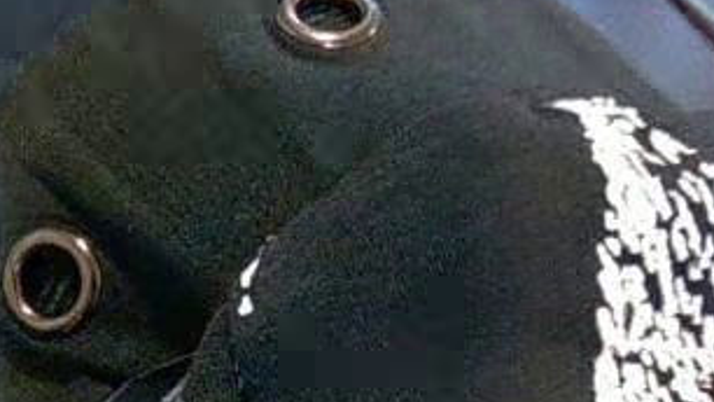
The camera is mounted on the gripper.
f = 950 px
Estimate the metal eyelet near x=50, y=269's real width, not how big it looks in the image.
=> 1.2 centimeters
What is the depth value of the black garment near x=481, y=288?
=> 9.9 centimeters
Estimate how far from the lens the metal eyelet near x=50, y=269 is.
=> 11.8 centimeters
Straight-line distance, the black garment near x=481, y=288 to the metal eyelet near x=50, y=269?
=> 5.6 centimeters
